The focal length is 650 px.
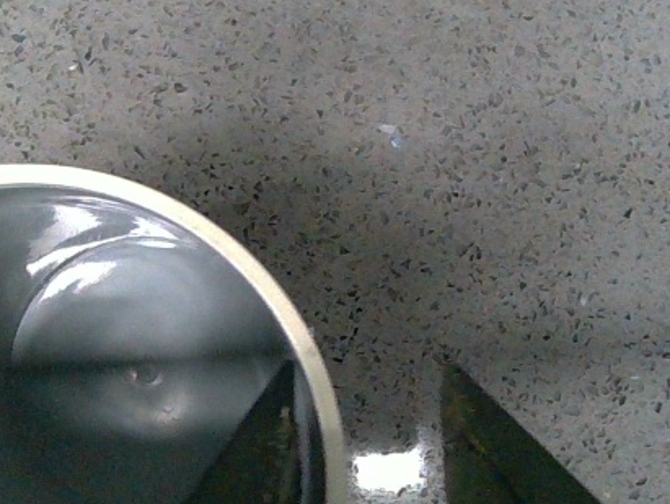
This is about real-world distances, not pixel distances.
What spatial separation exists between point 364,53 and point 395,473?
11.6cm

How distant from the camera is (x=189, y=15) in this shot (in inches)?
7.05

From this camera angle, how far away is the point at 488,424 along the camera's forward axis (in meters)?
0.08

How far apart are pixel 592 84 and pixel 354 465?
12.6 cm

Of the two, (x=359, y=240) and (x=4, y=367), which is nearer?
(x=4, y=367)

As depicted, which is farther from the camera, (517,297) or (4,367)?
(517,297)

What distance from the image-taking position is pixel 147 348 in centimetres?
16.0

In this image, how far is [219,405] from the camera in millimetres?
164

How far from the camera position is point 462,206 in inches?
7.16

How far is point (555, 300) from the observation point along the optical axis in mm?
183

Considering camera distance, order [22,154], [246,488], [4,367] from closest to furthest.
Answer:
[246,488], [4,367], [22,154]

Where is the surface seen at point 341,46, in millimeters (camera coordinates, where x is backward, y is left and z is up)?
(-182, -2, 58)

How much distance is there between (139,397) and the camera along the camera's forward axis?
162 mm

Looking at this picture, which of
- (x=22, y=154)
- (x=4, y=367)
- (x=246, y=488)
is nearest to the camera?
(x=246, y=488)

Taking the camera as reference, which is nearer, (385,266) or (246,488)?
(246,488)

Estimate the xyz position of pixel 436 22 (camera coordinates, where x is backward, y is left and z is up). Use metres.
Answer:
(-0.184, -0.029, 0.066)

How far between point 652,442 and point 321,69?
0.451 feet

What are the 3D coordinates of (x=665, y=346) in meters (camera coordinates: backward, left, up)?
(-0.184, -0.091, -0.026)

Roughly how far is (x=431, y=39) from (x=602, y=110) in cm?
5.3

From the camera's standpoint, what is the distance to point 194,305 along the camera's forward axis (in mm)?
160

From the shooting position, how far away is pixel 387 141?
181mm

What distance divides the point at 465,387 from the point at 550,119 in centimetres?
11.7

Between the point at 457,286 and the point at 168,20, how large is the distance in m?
0.11
